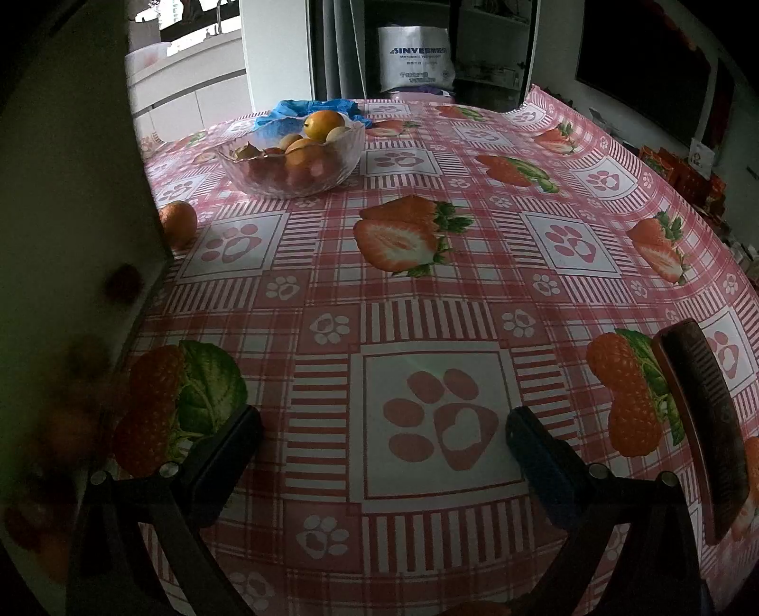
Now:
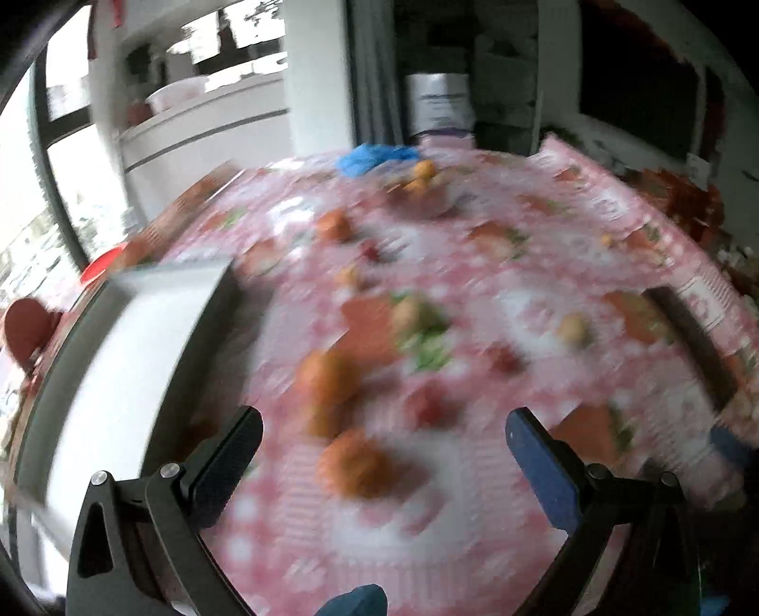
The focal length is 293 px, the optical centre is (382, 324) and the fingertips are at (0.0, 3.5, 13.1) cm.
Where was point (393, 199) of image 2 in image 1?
[256, 170]
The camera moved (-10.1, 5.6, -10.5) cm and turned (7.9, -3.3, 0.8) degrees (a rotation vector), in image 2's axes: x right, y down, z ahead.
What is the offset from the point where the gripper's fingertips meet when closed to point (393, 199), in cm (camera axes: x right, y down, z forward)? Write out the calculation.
In image 1: (256, 170)
Lens distortion: too large to triangulate
Depth: about 32.3 cm
Right of the camera: about 1.2 cm
Down from the camera: about -14.7 cm
From the fingertips = (right, down, depth) - fingertips = (1.2, -14.7, 32.3) - (0.0, 3.5, 13.1) = (1.2, -18.2, 19.2) cm
Is that point where the fingertips would close? no
